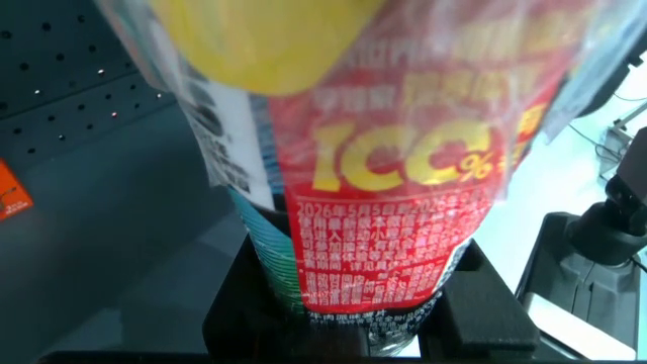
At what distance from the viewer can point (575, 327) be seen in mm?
381

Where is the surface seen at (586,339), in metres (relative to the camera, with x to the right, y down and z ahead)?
(0.299, 0.174, 0.372)

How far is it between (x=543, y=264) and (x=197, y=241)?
0.44m

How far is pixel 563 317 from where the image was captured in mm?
386

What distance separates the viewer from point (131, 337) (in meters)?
0.21

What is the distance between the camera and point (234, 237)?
0.898ft

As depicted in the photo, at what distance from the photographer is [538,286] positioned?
0.41m

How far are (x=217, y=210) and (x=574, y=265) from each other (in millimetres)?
464

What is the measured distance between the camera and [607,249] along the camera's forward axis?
42.3 centimetres

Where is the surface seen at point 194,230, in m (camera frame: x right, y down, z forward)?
(-0.104, 0.035, 0.265)

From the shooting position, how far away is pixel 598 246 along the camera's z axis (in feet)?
1.40

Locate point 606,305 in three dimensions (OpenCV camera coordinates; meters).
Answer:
(0.352, 0.149, 0.407)

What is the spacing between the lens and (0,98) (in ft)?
0.77

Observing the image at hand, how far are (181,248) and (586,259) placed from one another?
1.666 feet

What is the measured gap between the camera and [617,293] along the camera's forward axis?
16.59 inches

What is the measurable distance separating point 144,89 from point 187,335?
0.23m

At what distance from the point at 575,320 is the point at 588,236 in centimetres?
11.7
